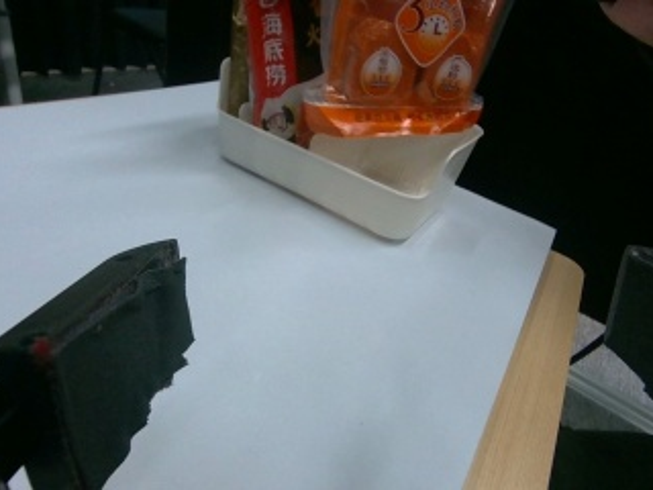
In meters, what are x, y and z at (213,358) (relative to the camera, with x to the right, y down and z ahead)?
(-0.063, 0.063, 0.251)

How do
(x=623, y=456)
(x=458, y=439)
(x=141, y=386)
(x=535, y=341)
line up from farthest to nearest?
(x=535, y=341) > (x=623, y=456) > (x=458, y=439) > (x=141, y=386)

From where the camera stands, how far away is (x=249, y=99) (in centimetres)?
42.4

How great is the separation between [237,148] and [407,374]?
0.883 ft

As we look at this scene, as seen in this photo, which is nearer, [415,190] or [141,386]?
[141,386]

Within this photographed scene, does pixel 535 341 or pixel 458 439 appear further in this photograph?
pixel 535 341

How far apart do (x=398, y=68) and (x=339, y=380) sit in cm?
23.4

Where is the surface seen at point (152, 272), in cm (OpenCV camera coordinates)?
(-2.9, 0.5, 7.7)

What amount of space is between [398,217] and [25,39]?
7.490 feet

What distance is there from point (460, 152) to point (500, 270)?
115 mm

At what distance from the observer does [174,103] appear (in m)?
0.55

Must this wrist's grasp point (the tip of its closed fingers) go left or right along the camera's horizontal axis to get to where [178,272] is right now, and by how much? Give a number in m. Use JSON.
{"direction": "left", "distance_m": 0.044}

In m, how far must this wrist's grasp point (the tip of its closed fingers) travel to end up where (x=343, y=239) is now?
0.27

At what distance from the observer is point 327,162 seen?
37.7cm

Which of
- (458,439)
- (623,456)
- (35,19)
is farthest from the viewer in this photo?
(35,19)

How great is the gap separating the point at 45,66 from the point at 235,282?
2.33 m

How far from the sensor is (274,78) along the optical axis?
0.39m

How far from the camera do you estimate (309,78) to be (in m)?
0.40

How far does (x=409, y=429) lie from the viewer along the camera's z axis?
23.8 centimetres

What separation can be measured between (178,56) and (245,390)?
1508mm

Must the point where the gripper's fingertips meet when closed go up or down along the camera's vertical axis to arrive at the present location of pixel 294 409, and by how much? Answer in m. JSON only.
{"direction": "down", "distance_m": 0.079}

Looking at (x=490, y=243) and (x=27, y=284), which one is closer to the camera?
(x=27, y=284)

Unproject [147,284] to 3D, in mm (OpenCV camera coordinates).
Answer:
(-29, 7, 76)

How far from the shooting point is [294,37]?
1.229 ft

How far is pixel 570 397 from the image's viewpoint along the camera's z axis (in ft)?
3.75

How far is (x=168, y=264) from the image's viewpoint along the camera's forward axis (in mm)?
80

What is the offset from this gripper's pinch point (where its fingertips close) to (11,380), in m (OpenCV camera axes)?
(-0.056, 0.009, -0.056)
